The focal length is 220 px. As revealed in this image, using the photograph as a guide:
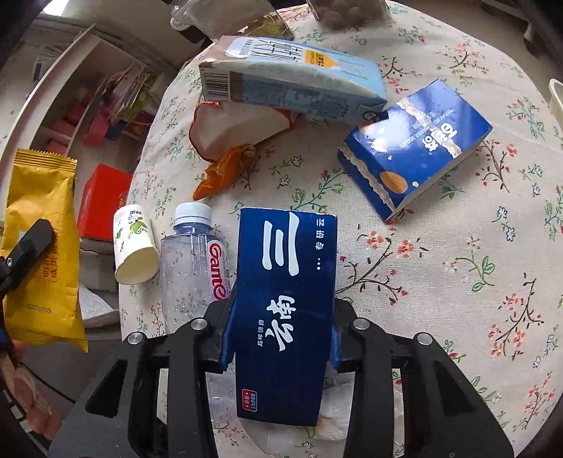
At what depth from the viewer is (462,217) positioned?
98 millimetres

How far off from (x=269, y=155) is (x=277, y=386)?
16.5 cm

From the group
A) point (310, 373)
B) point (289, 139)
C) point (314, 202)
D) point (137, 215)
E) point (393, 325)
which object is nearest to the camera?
point (310, 373)

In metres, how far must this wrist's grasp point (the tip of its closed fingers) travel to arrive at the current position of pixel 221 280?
0.05

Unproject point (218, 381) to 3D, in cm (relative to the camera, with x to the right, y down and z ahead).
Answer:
(-5.8, 13.8, 15.8)

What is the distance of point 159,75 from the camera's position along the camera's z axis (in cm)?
82.4

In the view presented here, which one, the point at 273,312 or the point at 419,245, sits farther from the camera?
the point at 419,245

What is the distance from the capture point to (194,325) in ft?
0.25

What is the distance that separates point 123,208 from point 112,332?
0.923 feet

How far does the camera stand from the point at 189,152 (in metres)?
0.23

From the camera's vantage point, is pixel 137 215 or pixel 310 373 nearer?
pixel 310 373

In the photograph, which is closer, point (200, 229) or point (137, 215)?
point (200, 229)

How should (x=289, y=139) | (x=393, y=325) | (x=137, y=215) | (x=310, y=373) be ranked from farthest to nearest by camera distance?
1. (x=137, y=215)
2. (x=289, y=139)
3. (x=393, y=325)
4. (x=310, y=373)

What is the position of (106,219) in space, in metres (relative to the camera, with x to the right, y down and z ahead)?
(-0.596, -0.038, 0.561)

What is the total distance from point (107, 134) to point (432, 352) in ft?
4.75

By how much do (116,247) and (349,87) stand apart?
0.28 meters

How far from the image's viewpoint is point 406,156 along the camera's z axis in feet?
0.34

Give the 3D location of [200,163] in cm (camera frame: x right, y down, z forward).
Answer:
(-9.0, -7.3, 22.0)

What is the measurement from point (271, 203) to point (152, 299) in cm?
19.9

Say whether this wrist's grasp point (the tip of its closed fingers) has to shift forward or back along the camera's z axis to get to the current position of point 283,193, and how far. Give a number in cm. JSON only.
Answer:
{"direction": "forward", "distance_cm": 3.3}

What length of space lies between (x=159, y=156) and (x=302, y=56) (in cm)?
26.9

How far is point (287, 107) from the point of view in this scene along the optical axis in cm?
12.7

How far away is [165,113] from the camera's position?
0.32 metres

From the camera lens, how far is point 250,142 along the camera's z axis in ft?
0.56

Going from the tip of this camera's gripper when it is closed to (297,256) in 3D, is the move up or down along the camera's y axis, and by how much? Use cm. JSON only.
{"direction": "up", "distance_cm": 2.7}

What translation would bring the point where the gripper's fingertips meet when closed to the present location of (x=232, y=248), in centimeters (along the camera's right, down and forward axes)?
(-4.2, -2.1, 4.8)

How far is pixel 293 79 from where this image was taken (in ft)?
0.34
